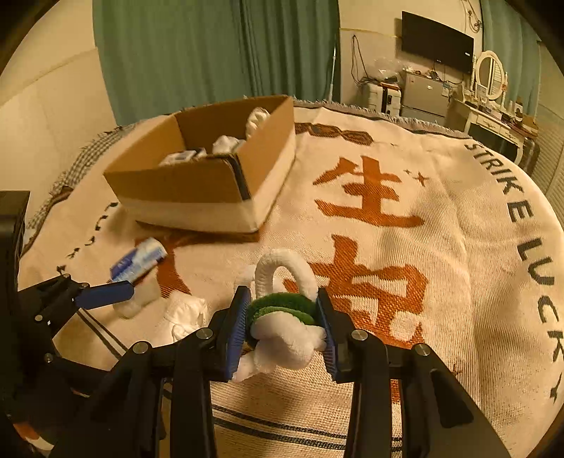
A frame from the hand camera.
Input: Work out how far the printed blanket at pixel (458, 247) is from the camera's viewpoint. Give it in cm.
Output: Maybe 19.0 cm.
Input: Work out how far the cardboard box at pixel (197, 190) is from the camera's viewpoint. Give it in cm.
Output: Maybe 18.8 cm.
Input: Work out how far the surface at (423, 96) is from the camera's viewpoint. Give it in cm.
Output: Maybe 114.0 cm.
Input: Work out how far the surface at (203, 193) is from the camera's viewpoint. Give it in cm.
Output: Maybe 19.0 cm.
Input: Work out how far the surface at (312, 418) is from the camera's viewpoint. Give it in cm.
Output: Maybe 11.5 cm.
